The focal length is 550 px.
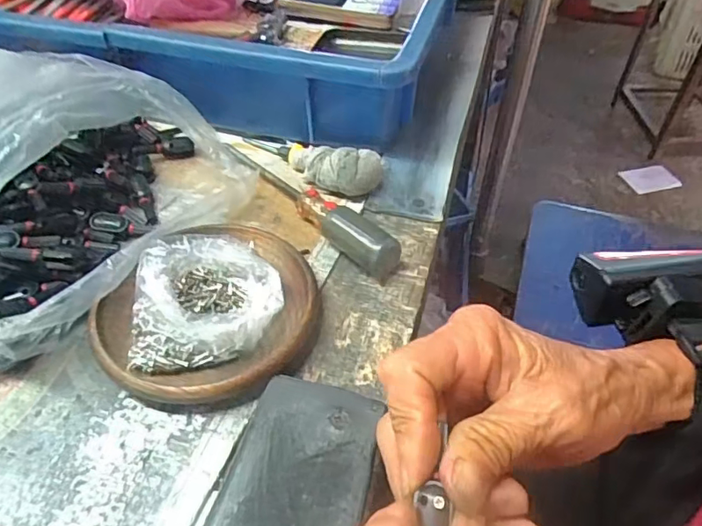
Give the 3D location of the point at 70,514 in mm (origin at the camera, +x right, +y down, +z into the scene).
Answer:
(-117, 105, 228)

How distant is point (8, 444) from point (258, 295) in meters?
0.13

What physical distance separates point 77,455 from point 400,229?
0.719ft

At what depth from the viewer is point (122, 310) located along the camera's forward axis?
0.959 ft

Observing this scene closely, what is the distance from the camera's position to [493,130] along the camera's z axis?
1.44 metres

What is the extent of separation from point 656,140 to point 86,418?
163.5cm

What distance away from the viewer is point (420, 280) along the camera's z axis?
0.32 meters

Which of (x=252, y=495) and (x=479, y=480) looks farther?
(x=252, y=495)

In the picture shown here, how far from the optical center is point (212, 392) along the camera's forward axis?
0.25 m

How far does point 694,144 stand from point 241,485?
1648mm

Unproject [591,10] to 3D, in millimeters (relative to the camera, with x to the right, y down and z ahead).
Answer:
(924, -972, 2098)

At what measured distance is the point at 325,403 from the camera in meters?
0.25

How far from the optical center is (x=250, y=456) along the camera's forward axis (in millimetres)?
235

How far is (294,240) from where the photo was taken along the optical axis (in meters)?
0.35

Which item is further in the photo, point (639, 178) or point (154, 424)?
point (639, 178)

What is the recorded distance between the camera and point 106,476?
23.9cm

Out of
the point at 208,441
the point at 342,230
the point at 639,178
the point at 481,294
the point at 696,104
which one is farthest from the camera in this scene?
the point at 696,104

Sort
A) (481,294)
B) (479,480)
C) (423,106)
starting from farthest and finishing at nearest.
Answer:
(481,294) → (423,106) → (479,480)

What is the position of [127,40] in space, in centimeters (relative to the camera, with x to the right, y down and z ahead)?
(-15.5, -15.4, 37.9)

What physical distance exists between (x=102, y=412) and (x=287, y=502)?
104 mm

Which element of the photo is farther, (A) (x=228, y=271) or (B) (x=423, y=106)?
(B) (x=423, y=106)

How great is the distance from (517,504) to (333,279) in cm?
16.9

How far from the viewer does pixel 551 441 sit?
0.603 feet
